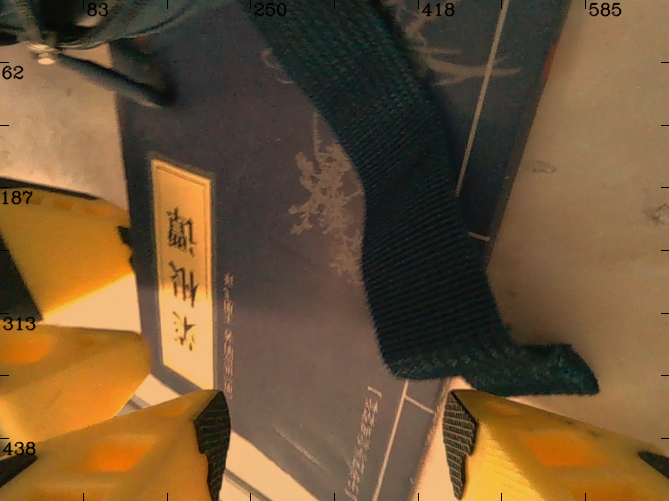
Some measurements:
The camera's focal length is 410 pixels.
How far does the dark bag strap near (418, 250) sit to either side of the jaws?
1.6 cm to the right.
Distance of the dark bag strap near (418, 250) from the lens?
Approximately 8.1 cm.
